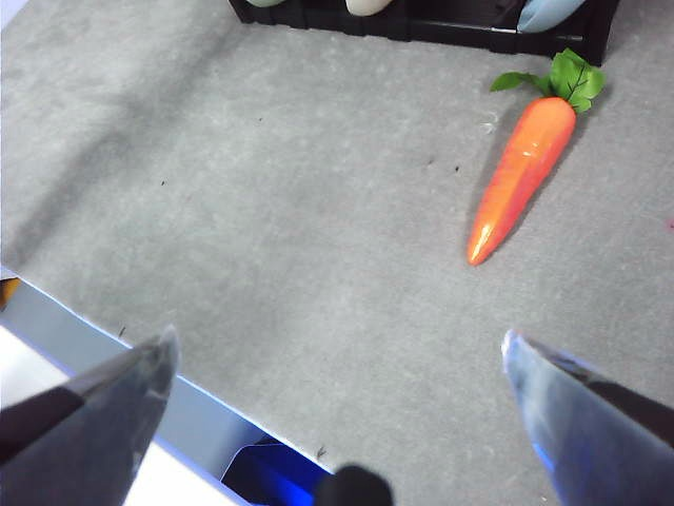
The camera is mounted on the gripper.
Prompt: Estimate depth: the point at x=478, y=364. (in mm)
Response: The depth of the point at x=478, y=364 is 330mm.

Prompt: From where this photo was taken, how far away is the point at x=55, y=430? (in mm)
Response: In this image, the depth of the point at x=55, y=430 is roughly 81mm.

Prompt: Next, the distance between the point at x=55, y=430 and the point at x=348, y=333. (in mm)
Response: Between the point at x=55, y=430 and the point at x=348, y=333, the distance is 293mm.

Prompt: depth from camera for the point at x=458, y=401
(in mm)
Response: The depth of the point at x=458, y=401 is 324mm.

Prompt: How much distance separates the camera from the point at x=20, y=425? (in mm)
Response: The point at x=20, y=425 lies at roughly 80mm from the camera.

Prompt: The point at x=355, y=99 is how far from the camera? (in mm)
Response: The depth of the point at x=355, y=99 is 462mm.

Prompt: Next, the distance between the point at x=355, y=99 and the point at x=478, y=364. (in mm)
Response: Measured point to point, the point at x=355, y=99 and the point at x=478, y=364 are 275mm apart.

